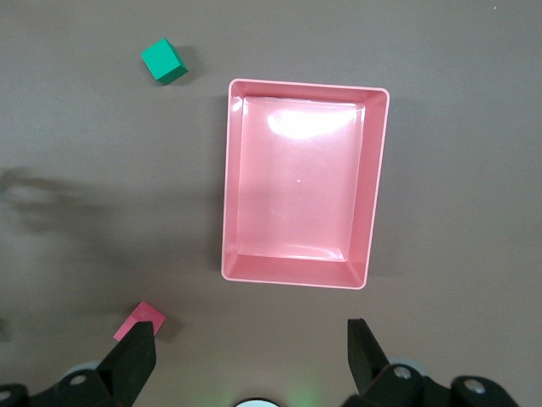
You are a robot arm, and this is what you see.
(1) At what distance from the camera does the spot at pixel 212,258 appear? [m]
Solution: 0.649
(2) How far is the spot at pixel 419,376 located from the spot at pixel 229,287? [m]
Solution: 0.584
(3) Tell me the distance from the viewpoint to the spot at pixel 467,349. [m]
Solution: 0.671
